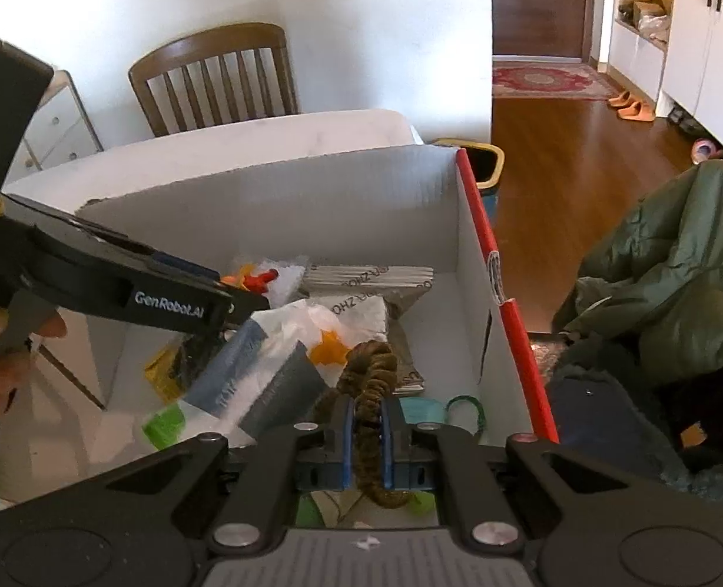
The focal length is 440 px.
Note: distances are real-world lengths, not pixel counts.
The spot at 670,464 and the spot at 703,155 are one hundred ninety-nine centimetres apart.
The camera depth at the spot at 670,464 is thirty-four centimetres.
The spot at 703,155 has a depth from the camera of one hundred fifty-seven centimetres.
